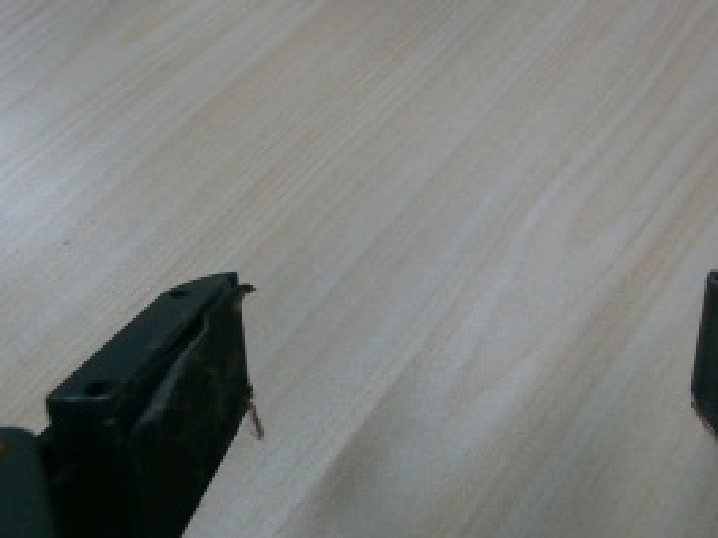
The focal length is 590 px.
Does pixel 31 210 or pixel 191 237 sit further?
pixel 31 210

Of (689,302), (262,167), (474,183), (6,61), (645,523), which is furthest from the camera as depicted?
(6,61)

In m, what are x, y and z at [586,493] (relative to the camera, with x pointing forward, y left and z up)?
(0.118, -0.047, -0.046)

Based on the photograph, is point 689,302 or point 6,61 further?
point 6,61

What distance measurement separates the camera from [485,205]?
16.0 cm

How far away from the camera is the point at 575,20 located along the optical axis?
190 mm

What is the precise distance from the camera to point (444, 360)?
0.140 metres

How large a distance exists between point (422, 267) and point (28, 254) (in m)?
0.121

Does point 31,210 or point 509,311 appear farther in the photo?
point 31,210

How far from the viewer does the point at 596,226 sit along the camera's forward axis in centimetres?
14.9

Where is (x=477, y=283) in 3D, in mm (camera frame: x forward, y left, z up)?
(148, -30, -4)

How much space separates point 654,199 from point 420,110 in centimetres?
7.5

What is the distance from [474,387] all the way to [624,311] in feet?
0.133

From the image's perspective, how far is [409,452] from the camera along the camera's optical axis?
0.131m

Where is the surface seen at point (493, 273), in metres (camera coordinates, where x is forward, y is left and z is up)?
(0.149, -0.035, -0.001)

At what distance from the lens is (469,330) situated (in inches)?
5.61

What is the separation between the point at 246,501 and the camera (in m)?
0.134

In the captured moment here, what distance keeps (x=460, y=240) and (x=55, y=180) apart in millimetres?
136

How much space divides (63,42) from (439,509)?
0.751ft

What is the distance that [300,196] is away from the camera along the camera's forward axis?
176 mm

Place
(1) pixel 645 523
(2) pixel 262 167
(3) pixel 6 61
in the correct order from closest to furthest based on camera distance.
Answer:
1. (1) pixel 645 523
2. (2) pixel 262 167
3. (3) pixel 6 61

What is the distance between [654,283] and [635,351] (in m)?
0.019

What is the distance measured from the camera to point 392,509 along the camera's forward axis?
0.412ft
